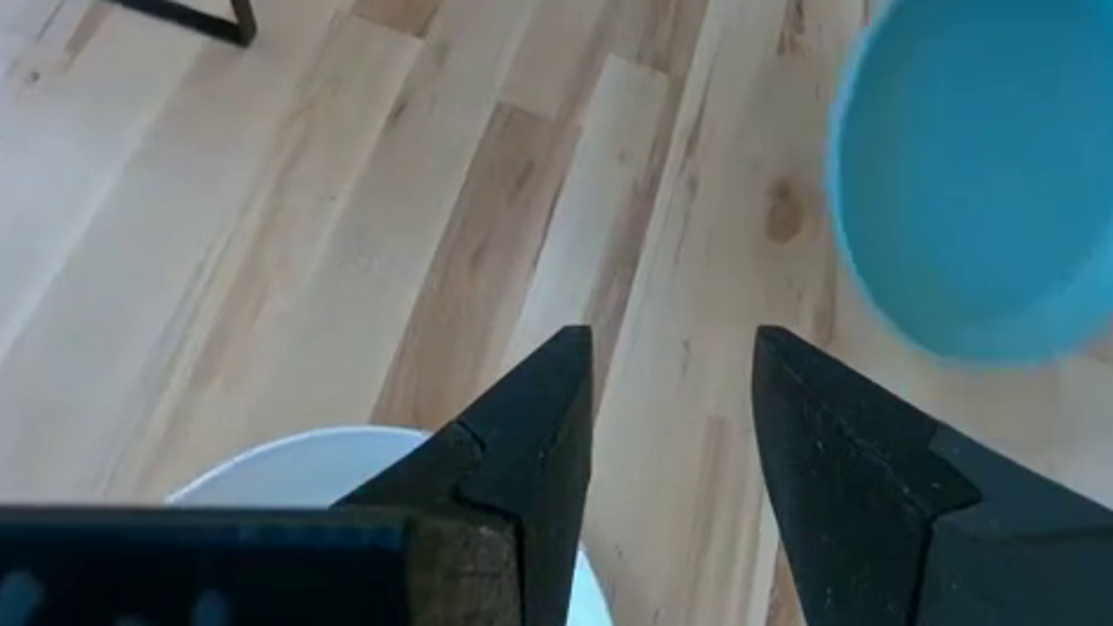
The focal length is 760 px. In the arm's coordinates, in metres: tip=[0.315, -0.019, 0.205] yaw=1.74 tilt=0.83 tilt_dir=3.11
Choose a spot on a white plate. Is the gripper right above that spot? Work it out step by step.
White plate: pixel (298, 470)
Going straight down, the gripper lands at: (527, 516)
Offset right in the image ≈ -0.086 m
Offset up in the image ≈ 0.013 m
Image right, in the arm's axes = (cos(yaw), sin(yaw)) = (cos(1.74), sin(1.74)) = (-0.168, 0.986)
Image up, in the arm's axes = (-sin(yaw), cos(yaw)) = (-0.986, -0.168)
Move = offset right × image right + offset up × image up = -0.086 × (-0.168, 0.986) + 0.013 × (-0.986, -0.168) = (0.002, -0.087) m
Target = tip + move = (0.315, -0.019) + (0.002, -0.087) = (0.317, -0.106) m
Length of the move = √(0.002² + (-0.087)²) = 0.087 m
Lined up (within 0.02 m)? 0.087 ≥ 0.02, so no
